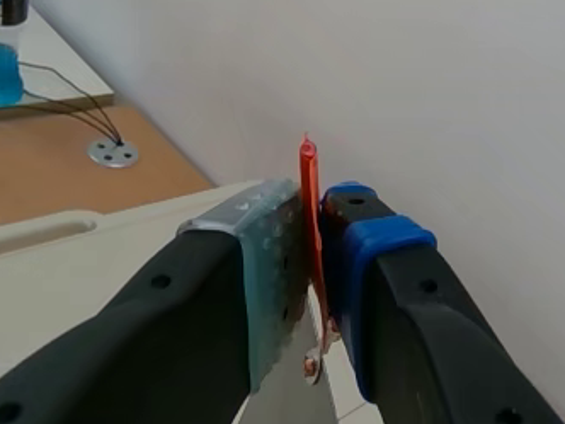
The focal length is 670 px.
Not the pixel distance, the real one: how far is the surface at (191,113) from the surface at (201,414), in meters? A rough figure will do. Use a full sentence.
The Euclidean distance from the surface at (191,113) to the surface at (201,414) measures 1.00 meters.

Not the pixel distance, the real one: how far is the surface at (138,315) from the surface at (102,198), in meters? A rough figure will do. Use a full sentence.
The Euclidean distance from the surface at (138,315) to the surface at (102,198) measures 0.93 meters.

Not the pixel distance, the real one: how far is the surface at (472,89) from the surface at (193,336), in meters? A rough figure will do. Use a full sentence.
The Euclidean distance from the surface at (472,89) to the surface at (193,336) measures 0.64 meters.

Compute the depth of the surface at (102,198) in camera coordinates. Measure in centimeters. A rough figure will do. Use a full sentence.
Measured from the camera, the surface at (102,198) is 98 centimeters away.

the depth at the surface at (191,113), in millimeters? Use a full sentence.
The surface at (191,113) is at a depth of 1067 millimeters.

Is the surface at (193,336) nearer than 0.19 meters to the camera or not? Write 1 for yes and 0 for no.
1

